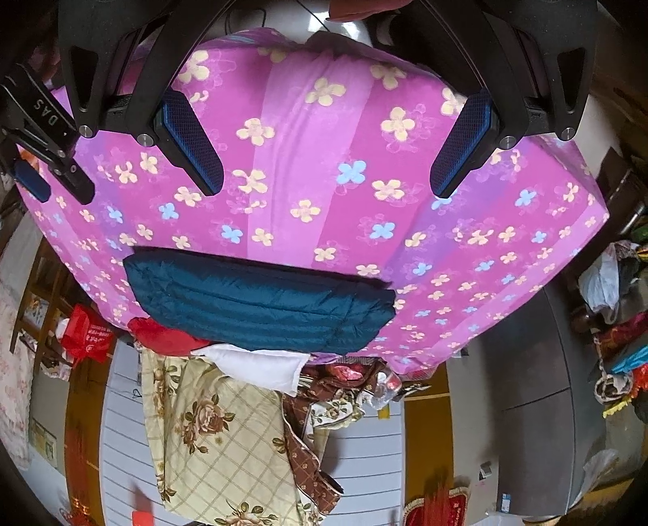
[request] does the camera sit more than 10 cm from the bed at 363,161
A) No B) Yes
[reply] B
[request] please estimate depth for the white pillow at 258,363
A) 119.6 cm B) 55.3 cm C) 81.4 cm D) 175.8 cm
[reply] C
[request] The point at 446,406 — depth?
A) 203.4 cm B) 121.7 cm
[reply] B
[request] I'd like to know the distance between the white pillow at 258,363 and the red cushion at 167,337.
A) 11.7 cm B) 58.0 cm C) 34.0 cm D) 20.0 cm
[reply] C
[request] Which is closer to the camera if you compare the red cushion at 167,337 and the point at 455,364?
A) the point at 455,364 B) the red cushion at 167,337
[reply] B
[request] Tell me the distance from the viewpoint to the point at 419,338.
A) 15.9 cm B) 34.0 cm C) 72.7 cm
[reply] C
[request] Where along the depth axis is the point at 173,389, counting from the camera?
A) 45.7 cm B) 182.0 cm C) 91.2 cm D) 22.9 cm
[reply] C
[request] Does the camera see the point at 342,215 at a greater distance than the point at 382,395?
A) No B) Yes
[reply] A
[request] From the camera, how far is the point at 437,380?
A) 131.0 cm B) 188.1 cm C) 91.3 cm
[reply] A
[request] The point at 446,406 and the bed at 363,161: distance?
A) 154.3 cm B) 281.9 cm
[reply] A
